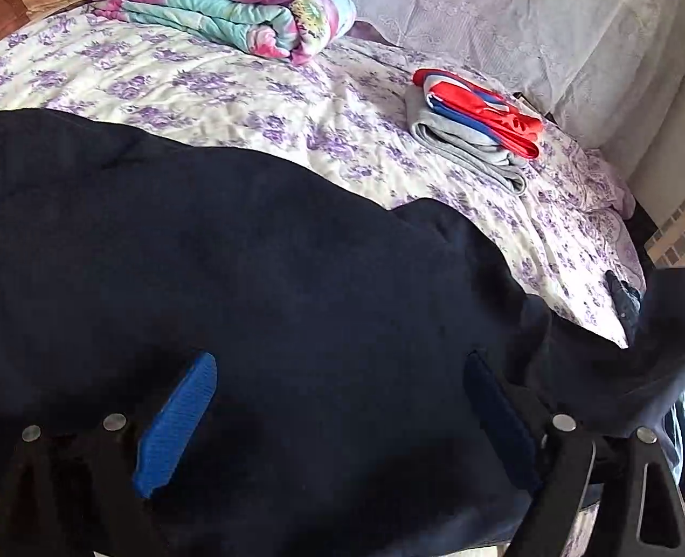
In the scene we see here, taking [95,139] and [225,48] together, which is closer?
[95,139]

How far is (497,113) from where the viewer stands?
0.43 metres

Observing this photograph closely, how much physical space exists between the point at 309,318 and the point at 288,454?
6.1cm

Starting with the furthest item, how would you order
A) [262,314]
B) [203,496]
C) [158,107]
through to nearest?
[158,107]
[262,314]
[203,496]

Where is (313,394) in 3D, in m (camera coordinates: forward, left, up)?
(0.133, 0.012, -0.049)

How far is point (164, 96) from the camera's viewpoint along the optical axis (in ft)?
0.79

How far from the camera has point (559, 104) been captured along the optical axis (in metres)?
0.68

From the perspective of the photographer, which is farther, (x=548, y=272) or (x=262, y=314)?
(x=548, y=272)

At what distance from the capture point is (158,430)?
0.07m

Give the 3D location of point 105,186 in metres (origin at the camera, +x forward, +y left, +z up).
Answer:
(0.122, 0.111, 0.042)

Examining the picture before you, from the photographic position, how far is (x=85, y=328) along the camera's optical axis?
9.8cm

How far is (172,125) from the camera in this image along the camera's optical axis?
0.720 ft

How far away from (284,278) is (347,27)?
700mm

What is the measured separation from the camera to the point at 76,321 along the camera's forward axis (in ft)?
0.32

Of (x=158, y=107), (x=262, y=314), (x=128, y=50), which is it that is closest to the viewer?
(x=262, y=314)

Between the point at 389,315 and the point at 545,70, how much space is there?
0.88 m

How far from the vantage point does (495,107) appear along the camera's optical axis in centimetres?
46.5

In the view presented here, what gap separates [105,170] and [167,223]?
0.05 m

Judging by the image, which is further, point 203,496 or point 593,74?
point 593,74

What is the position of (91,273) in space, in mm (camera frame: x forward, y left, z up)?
(107, 102, 1)

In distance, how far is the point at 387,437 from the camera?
5.28 inches

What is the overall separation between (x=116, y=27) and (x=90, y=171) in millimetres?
404

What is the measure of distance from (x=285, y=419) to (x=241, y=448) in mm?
22
